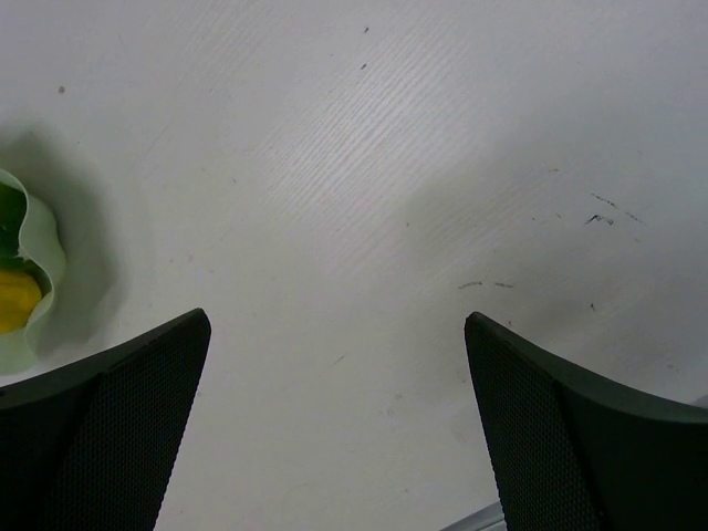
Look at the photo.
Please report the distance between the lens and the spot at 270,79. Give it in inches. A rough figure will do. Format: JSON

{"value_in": 12}

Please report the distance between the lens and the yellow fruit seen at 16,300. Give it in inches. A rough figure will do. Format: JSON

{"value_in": 15}

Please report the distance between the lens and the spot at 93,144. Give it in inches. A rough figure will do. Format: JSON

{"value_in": 14}

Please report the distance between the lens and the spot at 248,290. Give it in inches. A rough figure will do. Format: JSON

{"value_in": 14}

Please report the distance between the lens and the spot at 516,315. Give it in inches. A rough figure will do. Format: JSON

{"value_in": 11}

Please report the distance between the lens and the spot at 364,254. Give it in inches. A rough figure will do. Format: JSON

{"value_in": 12}

